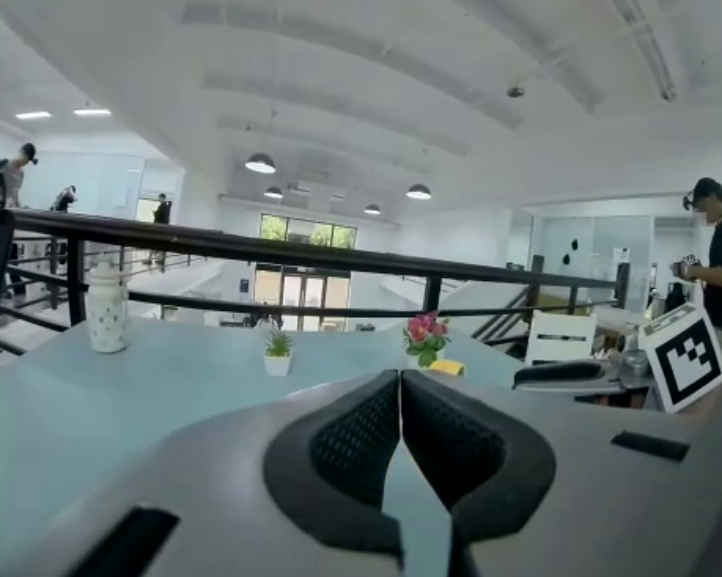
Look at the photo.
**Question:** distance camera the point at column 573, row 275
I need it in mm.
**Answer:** 3838 mm

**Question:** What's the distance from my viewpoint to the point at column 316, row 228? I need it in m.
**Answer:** 6.47 m

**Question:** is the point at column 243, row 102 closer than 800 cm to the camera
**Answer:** yes

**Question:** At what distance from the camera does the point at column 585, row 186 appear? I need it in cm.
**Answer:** 258 cm

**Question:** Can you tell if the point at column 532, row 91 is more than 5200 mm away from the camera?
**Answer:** no

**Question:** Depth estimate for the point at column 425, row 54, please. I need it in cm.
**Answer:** 213 cm

